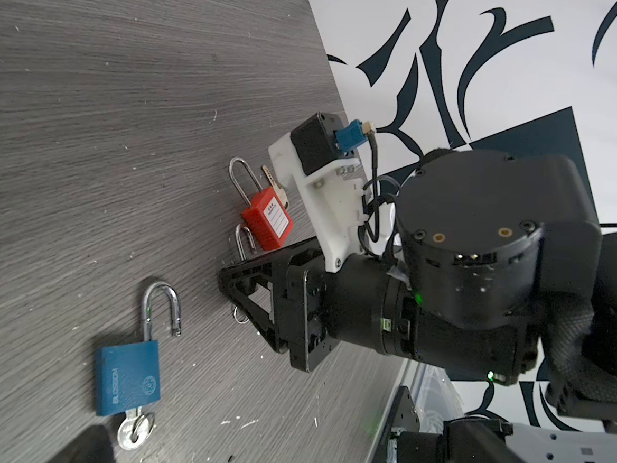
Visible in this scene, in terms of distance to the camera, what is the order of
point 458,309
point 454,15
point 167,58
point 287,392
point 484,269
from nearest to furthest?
point 484,269 < point 458,309 < point 167,58 < point 287,392 < point 454,15

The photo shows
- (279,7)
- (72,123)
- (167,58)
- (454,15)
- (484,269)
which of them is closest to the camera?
(484,269)

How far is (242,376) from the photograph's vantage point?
0.29m

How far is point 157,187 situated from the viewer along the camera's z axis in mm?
257

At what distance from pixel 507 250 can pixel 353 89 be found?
1.919 ft

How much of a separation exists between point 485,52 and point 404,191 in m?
0.52

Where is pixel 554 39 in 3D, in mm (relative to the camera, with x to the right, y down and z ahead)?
(337, -247, 530)

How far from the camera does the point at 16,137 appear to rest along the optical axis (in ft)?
0.61

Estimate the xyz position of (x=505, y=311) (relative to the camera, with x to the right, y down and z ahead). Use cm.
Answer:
(8.4, 3.2, 15.9)

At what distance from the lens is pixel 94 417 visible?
0.19m

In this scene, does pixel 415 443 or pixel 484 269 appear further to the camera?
pixel 415 443

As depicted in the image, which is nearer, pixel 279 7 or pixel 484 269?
pixel 484 269

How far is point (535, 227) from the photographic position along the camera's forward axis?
133mm

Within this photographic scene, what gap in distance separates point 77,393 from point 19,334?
0.140ft

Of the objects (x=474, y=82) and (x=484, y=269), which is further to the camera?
(x=474, y=82)

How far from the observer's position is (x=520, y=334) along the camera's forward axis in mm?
178

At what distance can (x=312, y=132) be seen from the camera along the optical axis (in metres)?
0.22

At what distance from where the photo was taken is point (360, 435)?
419 millimetres

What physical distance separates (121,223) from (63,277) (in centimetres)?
5.0

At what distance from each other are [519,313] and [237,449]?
0.712ft

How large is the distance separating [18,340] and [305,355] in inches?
6.03

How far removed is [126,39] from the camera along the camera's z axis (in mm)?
264

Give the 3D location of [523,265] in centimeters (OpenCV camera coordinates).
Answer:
(8.0, 1.2, 14.0)
